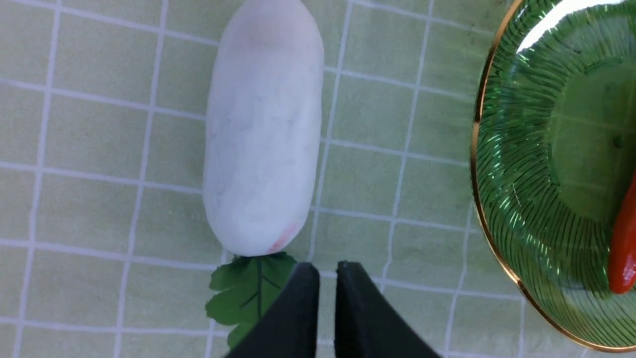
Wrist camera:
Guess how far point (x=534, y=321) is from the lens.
29.0 centimetres
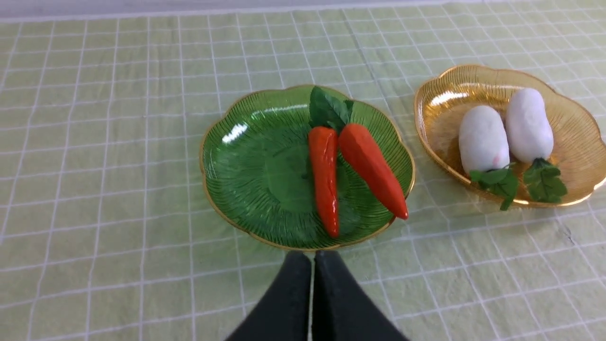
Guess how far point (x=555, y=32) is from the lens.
78.9 centimetres
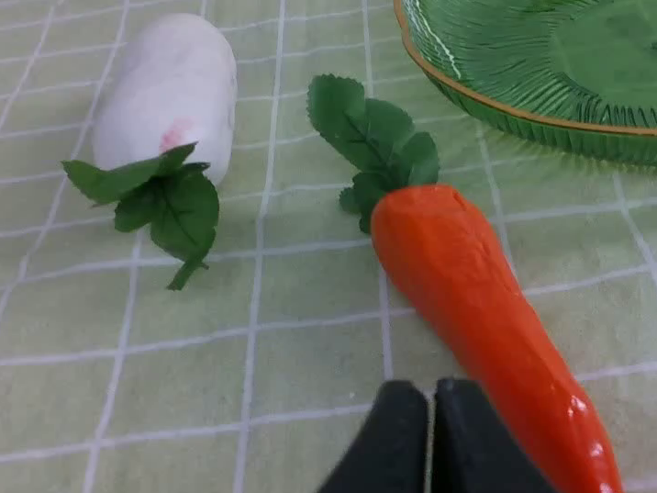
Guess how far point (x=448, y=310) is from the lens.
25.8 centimetres
